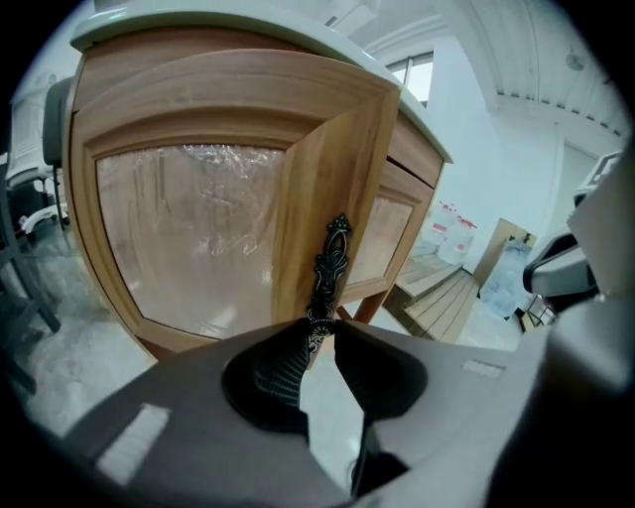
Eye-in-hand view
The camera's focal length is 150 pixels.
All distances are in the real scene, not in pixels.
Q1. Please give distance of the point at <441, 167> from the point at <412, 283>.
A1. Approx. 790 mm.

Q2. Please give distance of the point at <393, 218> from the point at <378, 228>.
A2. Approx. 41 mm.

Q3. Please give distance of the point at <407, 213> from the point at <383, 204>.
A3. Approx. 91 mm.

